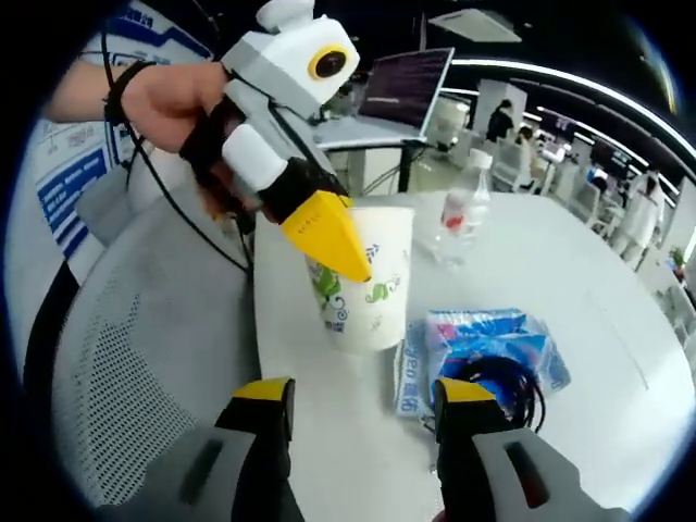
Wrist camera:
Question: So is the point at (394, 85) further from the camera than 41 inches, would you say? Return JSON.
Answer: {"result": false}

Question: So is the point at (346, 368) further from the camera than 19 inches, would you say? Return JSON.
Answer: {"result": false}

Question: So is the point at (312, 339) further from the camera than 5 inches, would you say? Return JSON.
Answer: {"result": true}

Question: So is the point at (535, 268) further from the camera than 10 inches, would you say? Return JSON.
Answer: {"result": true}

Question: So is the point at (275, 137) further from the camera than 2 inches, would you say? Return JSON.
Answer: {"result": true}

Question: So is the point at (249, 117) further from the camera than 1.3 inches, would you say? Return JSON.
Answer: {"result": true}

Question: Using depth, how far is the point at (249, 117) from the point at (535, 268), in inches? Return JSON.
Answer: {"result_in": 19.1}

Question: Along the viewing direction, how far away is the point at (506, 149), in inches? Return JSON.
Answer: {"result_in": 80.8}

